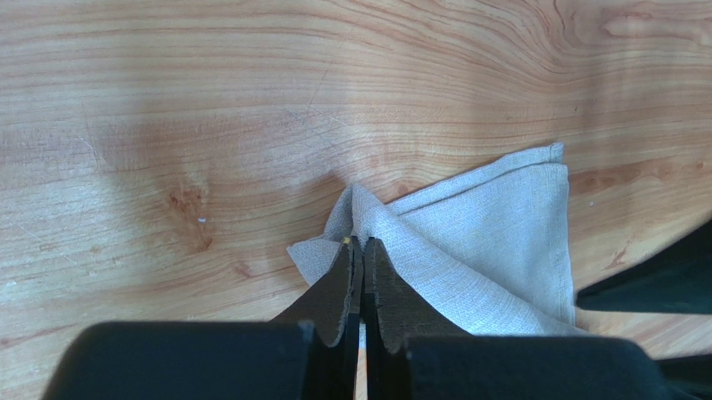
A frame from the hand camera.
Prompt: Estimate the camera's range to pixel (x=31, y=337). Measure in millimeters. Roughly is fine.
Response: 136

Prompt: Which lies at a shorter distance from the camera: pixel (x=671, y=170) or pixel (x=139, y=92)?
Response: pixel (x=139, y=92)

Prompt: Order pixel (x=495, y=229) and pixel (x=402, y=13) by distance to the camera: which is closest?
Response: pixel (x=402, y=13)

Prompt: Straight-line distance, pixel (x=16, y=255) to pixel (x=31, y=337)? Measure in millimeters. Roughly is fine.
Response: 29

